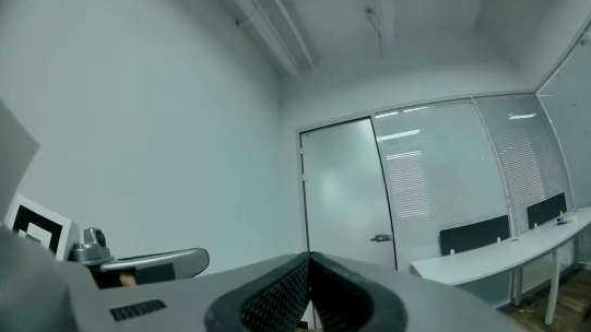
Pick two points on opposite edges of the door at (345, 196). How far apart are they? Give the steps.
Real size ~ 89.6 cm
Edge pixels: (304, 203), (386, 191)
Size in pixels = sqrt((386 - 304)**2 + (203 - 191)**2) = 83 px
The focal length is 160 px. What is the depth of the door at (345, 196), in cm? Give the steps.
Distance = focal length * real size / size in pixels = 160 * 89.6 / 83 = 172.7 cm
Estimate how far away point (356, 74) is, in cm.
203.9
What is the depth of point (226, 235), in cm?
113.9
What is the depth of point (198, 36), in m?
1.047
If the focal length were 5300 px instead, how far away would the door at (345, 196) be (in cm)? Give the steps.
Distance = focal length * real size / size in pixels = 5300 * 89.6 / 83 = 5721.4 cm
